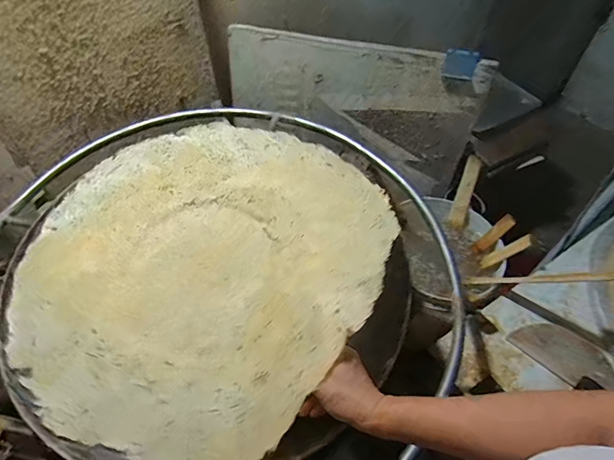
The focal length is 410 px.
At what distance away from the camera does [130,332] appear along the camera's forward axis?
594 millimetres

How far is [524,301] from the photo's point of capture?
0.882 m

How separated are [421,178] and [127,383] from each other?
2.900 ft

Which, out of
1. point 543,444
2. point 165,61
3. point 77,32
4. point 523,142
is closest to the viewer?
point 543,444

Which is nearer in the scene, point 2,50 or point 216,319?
point 216,319

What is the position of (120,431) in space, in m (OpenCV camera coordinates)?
(-0.240, 0.260, 0.516)

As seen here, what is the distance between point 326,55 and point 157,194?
0.509 meters

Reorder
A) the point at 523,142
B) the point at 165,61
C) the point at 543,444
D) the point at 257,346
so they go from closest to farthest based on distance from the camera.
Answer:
the point at 543,444 → the point at 257,346 → the point at 165,61 → the point at 523,142

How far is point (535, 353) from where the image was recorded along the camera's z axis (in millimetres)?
800

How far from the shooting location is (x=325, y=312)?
0.527 metres

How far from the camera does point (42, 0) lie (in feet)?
2.464

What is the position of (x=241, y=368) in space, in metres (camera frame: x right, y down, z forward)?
(-0.092, 0.193, 0.566)

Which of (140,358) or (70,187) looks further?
(70,187)

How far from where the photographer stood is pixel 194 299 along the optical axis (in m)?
0.629

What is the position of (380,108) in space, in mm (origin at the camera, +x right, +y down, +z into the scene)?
(179, -296, 1030)

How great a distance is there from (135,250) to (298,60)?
0.589 meters

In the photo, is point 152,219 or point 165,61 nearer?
point 152,219

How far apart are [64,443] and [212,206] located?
16.27 inches

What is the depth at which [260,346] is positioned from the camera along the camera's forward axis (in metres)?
0.567

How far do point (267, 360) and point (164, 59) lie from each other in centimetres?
75.2

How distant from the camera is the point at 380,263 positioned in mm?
554

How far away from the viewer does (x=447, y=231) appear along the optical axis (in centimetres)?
101.7

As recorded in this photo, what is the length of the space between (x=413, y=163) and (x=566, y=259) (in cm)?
42.4
